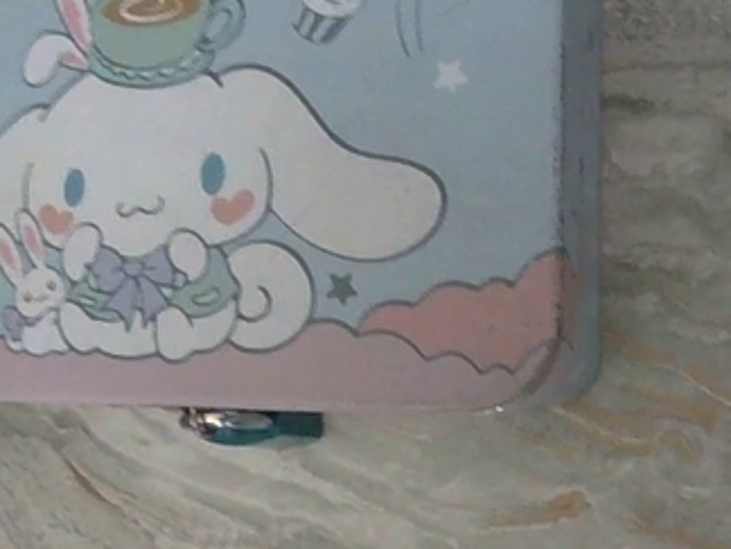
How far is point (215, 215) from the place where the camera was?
173 millimetres

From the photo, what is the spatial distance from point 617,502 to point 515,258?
88mm

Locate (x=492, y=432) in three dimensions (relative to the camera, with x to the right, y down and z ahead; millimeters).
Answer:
(32, 40, 221)

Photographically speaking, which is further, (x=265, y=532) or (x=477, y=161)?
(x=265, y=532)

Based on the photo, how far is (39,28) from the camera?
0.20 m

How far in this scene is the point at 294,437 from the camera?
233 millimetres

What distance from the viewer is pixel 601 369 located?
214 millimetres

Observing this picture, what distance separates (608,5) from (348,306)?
11.8 cm

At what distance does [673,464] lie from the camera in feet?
0.67

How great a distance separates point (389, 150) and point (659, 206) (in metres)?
0.09

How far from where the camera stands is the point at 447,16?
0.526 ft

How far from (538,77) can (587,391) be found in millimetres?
90

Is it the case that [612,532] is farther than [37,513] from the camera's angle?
No

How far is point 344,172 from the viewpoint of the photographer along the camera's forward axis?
16.4cm

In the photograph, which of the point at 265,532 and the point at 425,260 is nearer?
the point at 425,260

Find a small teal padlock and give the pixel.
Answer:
(256, 423)

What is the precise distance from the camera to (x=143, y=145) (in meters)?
0.18

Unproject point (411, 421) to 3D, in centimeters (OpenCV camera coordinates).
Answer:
(1.2, 3.8, 22.9)
